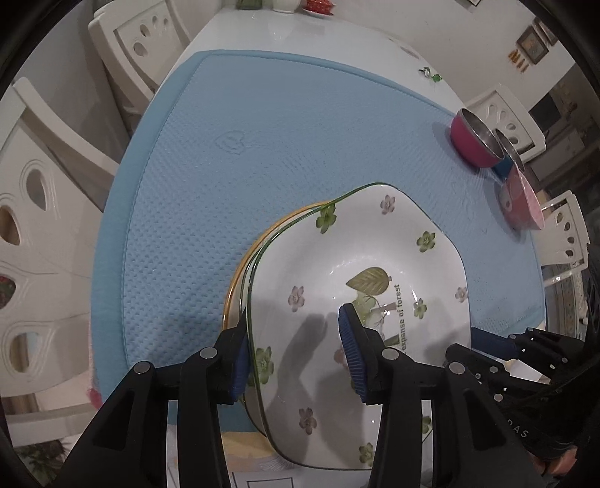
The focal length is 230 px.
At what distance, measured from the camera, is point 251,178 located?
19.3cm

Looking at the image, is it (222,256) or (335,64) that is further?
(335,64)

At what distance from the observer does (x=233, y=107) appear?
0.22 meters

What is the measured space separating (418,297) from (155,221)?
213 millimetres

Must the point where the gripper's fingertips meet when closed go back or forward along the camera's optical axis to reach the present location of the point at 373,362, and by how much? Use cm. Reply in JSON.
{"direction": "back", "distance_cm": 5.7}

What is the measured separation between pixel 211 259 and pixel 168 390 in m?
0.11

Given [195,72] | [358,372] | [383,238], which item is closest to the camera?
[358,372]

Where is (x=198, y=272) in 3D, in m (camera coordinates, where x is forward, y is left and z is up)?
(0.158, 0.073, -0.016)

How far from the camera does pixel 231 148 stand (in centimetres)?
19.9

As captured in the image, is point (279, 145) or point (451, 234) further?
point (451, 234)

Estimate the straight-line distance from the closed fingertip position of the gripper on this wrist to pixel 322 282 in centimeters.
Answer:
2.3

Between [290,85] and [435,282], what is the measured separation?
0.950ft

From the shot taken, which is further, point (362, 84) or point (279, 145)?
point (362, 84)

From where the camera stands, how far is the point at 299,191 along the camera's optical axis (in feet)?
0.66

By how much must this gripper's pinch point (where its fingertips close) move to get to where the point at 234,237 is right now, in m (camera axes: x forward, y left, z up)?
(0.043, 0.048, 0.045)

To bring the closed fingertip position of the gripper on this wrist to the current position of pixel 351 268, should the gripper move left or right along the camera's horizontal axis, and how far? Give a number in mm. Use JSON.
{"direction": "right", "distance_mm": 35}

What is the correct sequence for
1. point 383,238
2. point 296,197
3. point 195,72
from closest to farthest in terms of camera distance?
point 383,238 → point 296,197 → point 195,72

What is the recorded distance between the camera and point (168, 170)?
6.97 inches

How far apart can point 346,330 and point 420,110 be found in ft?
1.37

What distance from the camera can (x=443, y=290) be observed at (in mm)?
147

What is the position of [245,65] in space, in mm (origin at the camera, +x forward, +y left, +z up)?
(252, 78, 273)

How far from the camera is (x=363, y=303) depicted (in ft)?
0.47

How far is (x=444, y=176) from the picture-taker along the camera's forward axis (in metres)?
0.27

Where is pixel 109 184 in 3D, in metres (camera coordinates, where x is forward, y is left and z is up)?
(0.245, 0.280, 0.097)

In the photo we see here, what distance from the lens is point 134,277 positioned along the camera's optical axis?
0.14m

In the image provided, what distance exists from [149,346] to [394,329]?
175 mm

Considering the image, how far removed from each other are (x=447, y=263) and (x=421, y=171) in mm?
163
